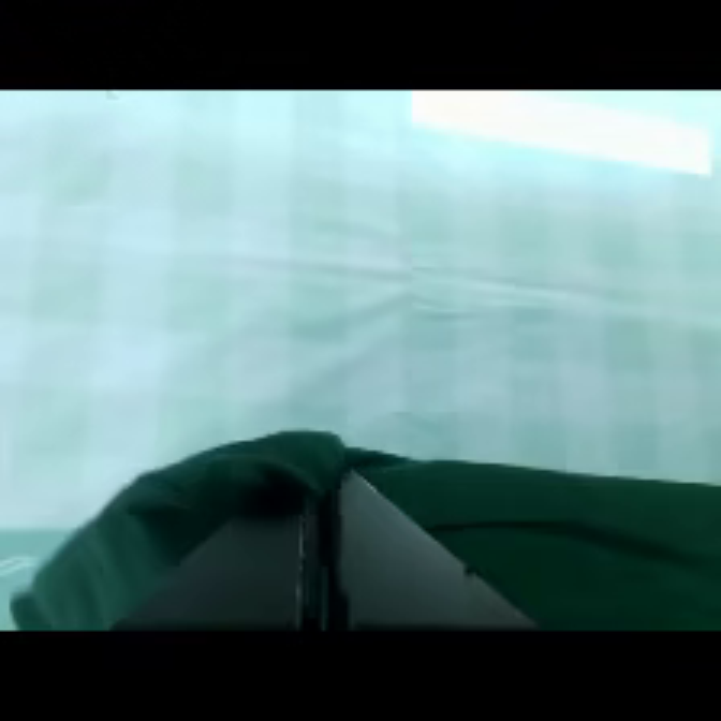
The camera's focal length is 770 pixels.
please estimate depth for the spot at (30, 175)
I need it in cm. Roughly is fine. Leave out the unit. 46
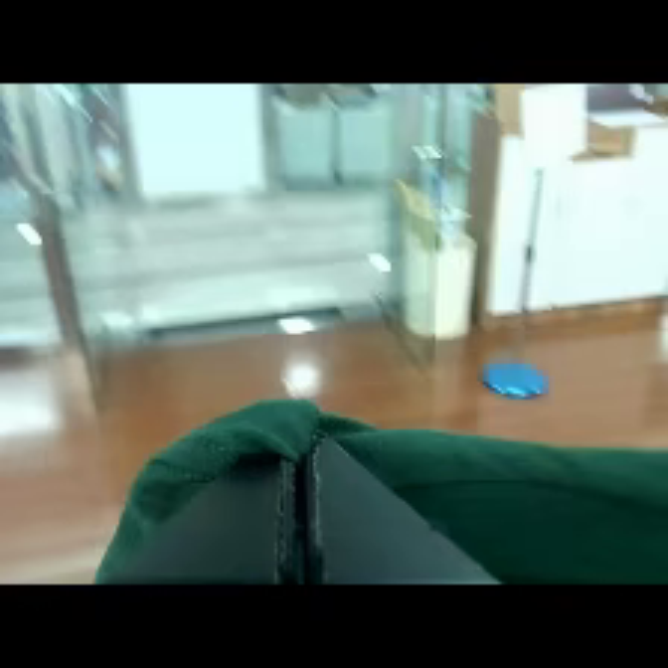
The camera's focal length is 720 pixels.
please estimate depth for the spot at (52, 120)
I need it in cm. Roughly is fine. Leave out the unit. 127
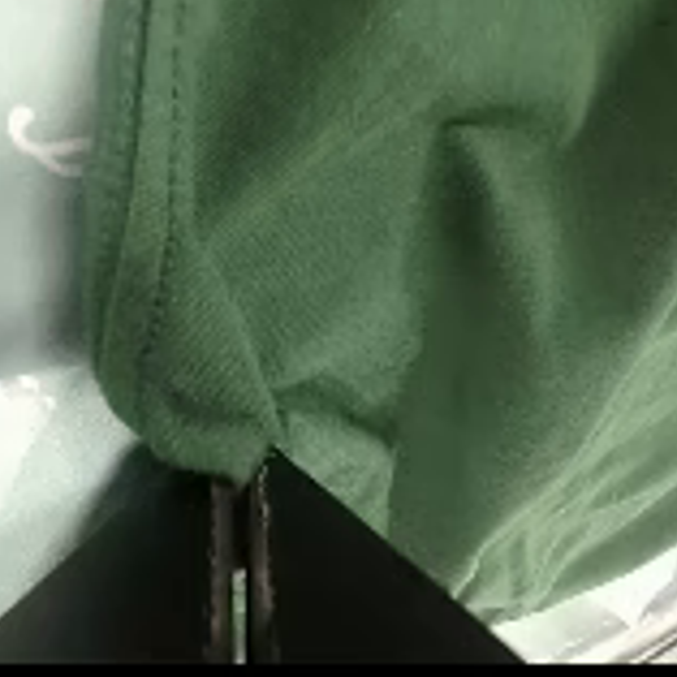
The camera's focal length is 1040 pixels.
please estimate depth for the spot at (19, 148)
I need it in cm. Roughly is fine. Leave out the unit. 13
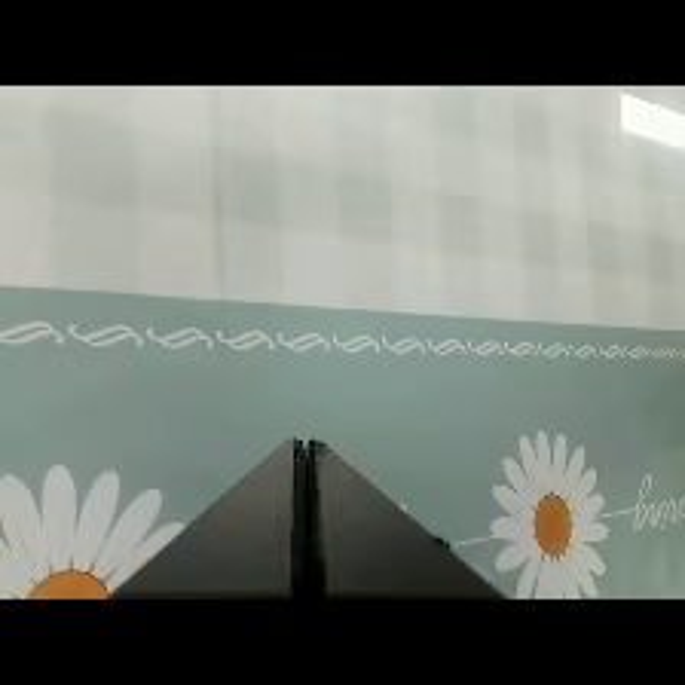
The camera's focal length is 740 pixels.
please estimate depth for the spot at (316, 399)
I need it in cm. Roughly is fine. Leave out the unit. 37
